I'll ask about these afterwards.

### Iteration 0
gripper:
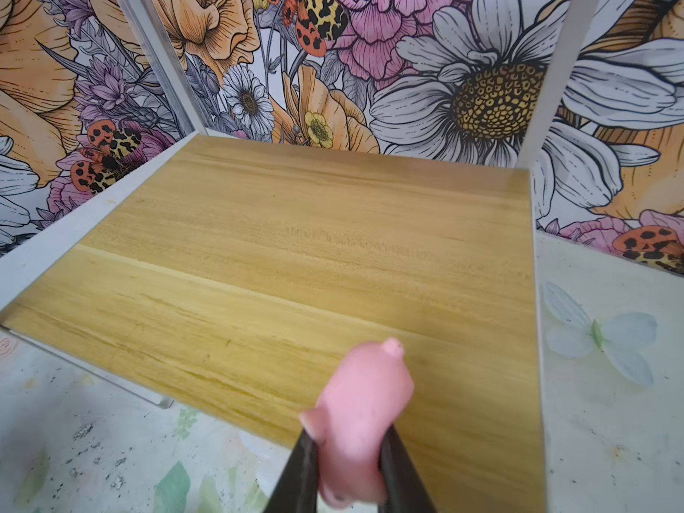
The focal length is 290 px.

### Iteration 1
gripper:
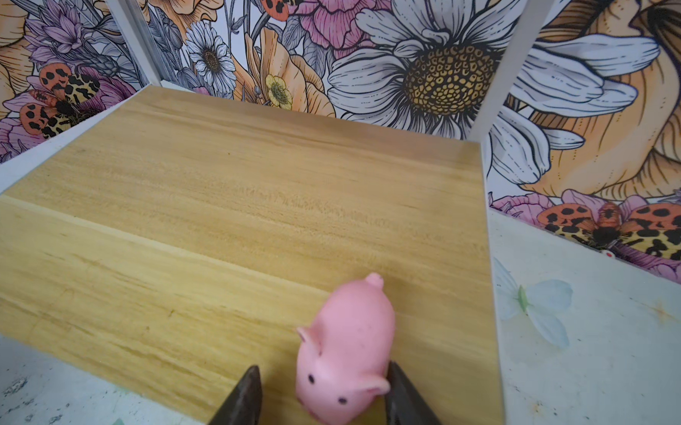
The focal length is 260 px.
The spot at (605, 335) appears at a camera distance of 28 cm.
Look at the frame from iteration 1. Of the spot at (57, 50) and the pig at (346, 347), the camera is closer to the pig at (346, 347).
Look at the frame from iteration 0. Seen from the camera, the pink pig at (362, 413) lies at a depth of 8 cm.
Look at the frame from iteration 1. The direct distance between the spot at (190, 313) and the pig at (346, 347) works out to 8 cm.
